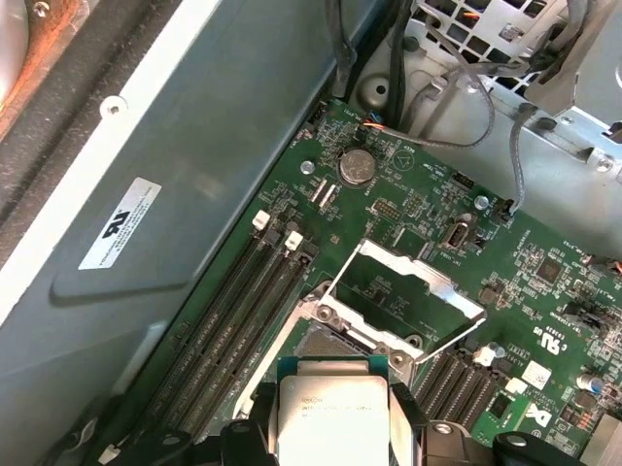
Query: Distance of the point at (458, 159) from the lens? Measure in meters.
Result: around 0.235 meters
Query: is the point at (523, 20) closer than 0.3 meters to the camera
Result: yes
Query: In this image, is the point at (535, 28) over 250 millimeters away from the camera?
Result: no
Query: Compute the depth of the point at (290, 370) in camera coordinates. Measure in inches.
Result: around 5.8 inches
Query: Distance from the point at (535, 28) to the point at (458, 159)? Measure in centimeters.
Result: around 7.6 centimeters
